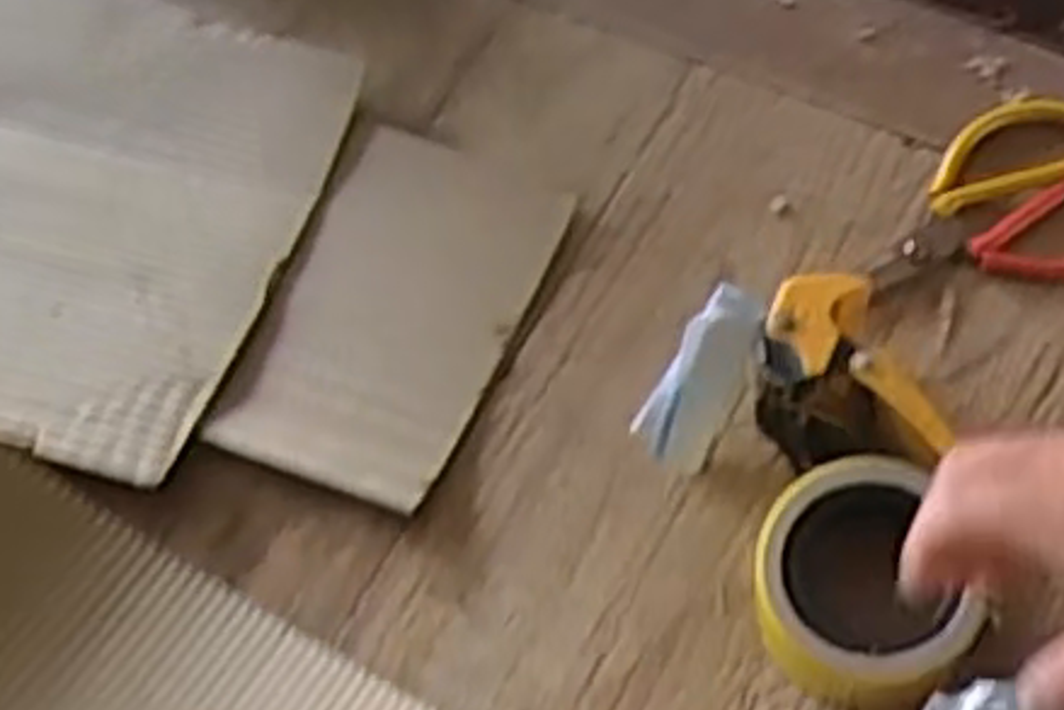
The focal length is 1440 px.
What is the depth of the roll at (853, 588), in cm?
60.0
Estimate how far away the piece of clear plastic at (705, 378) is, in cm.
64.1
